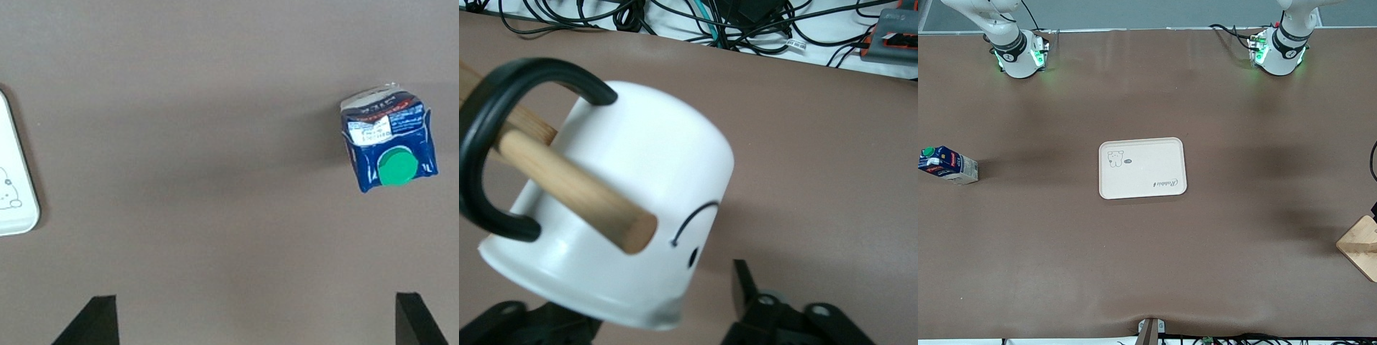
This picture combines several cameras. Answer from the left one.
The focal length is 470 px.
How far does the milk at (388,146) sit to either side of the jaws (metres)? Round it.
Estimate: 0.10 m to the right.
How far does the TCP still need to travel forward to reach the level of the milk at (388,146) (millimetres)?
234 mm along the approach axis.
